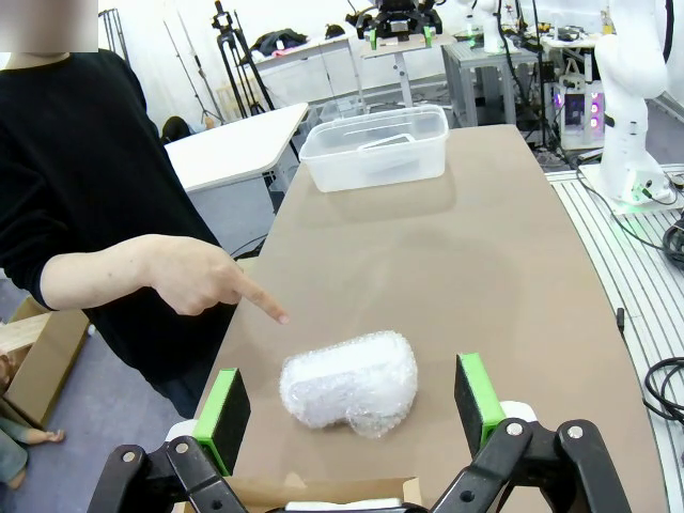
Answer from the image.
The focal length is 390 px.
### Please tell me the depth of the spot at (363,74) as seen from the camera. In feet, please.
About 13.1 feet.

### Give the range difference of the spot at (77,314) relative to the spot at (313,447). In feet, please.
About 5.6 feet.

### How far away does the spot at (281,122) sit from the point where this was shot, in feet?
About 4.6 feet.

